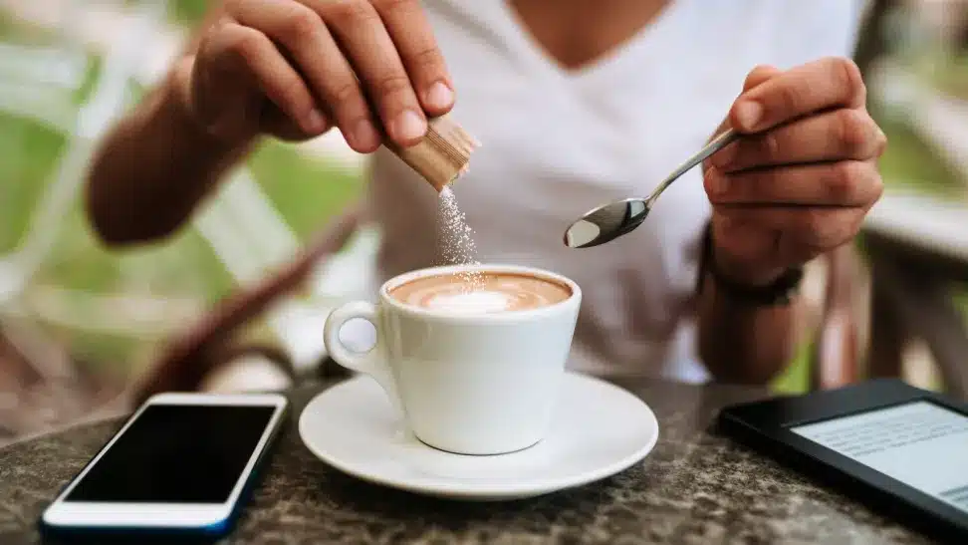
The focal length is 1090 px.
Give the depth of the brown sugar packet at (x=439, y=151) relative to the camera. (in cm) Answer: The camera is 47.8 centimetres from the brown sugar packet at (x=439, y=151).
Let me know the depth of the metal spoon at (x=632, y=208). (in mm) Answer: It's about 516 millimetres away.
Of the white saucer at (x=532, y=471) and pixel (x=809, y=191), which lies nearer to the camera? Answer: The white saucer at (x=532, y=471), by the look of it.
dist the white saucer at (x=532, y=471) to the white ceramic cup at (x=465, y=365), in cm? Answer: approx 5.1 centimetres
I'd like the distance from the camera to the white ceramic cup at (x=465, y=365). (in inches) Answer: The depth is 17.8 inches.
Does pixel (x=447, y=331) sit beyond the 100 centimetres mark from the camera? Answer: no
